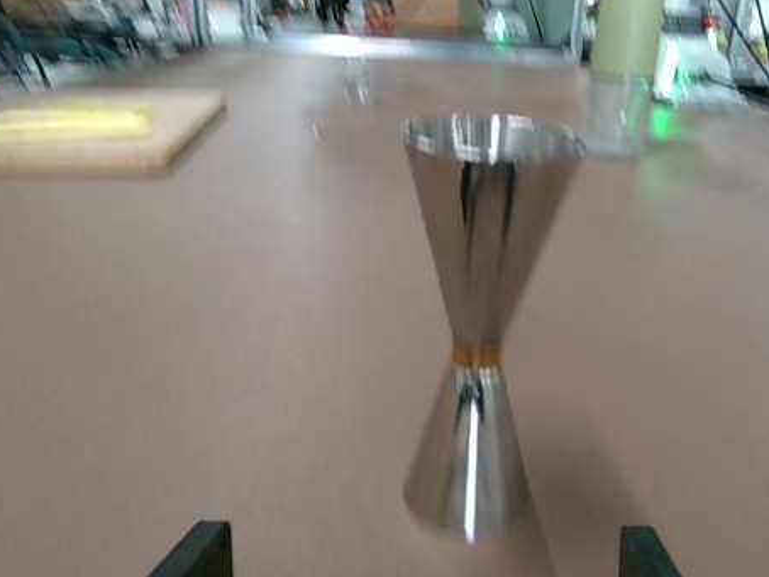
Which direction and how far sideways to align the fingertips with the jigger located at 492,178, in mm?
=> right 15 mm
